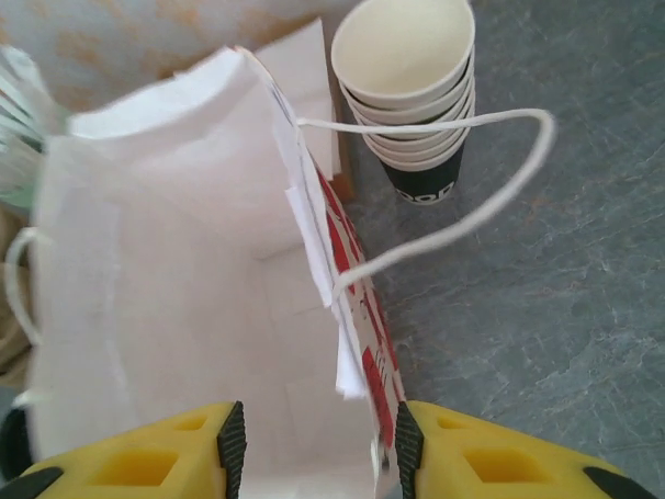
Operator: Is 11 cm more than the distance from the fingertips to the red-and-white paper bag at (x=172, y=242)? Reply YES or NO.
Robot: NO
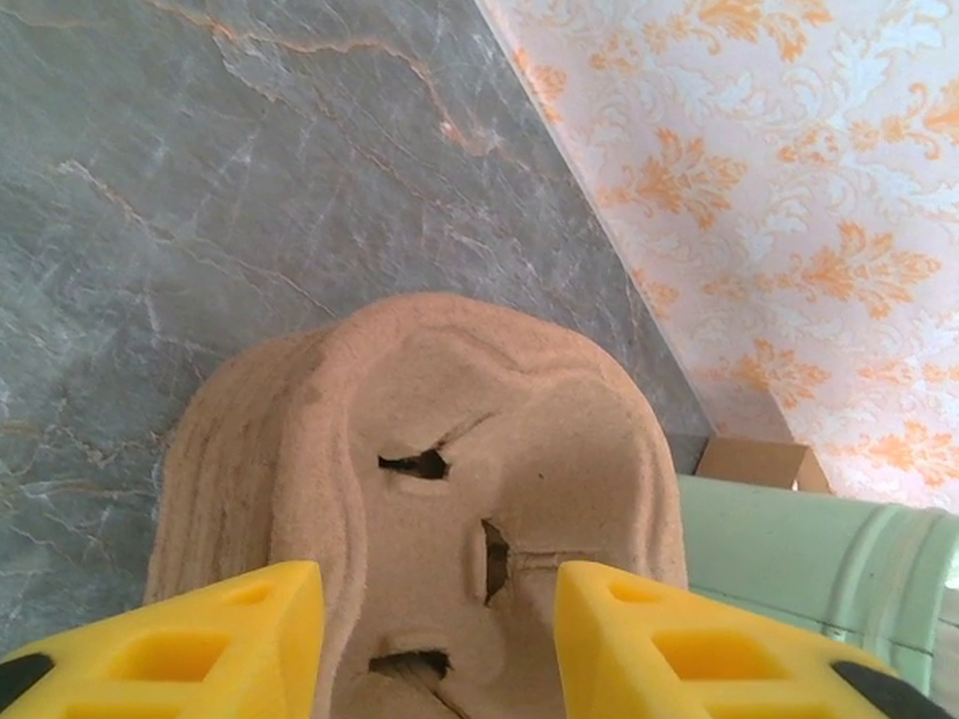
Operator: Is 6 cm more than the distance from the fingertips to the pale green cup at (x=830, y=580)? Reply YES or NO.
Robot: NO
